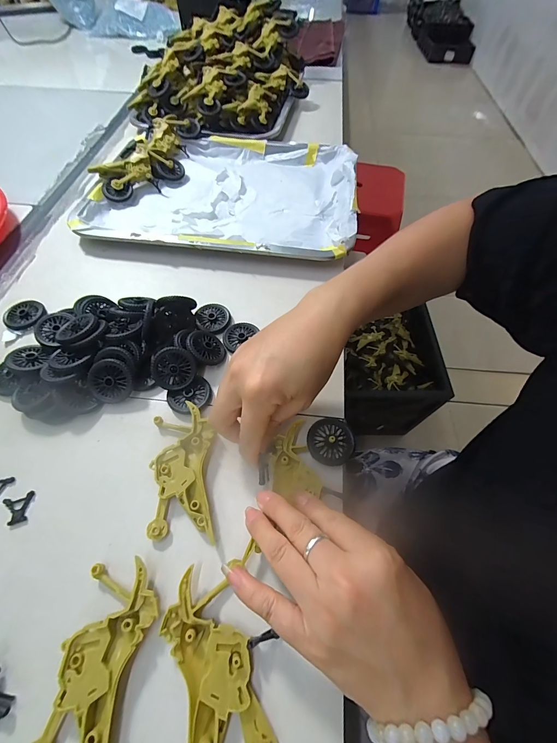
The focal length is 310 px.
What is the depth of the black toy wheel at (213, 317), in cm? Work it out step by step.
Opposite edges: (195, 318), (231, 318)
Actual size ≈ 3.8 cm
Size in the image = 231 - 195 = 36 px
Depth = focal length · actual size / size in the image = 310 · 3.8 / 36 = 32.7 cm
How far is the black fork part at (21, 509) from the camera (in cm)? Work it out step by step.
Opposite edges: (2, 503), (35, 494)
Actual size ≈ 2.5 cm
Size in the image = √((35 - 2)² + (503 - 494)²) = 34 px
Depth = focal length · actual size / size in the image = 310 · 2.5 / 34 = 22.8 cm
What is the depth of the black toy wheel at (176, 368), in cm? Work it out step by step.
Opposite edges: (150, 368), (197, 368)
Actual size ≈ 4.2 cm
Size in the image = 197 - 150 = 47 px
Depth = focal length · actual size / size in the image = 310 · 4.2 / 47 = 27.7 cm
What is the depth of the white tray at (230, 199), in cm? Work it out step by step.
Opposite edges: (76, 204), (358, 221)
Actual size ≈ 38.9 cm
Size in the image = √((358 - 76)² + (221 - 204)²) = 283 px
Depth = focal length · actual size / size in the image = 310 · 38.9 / 283 = 42.6 cm
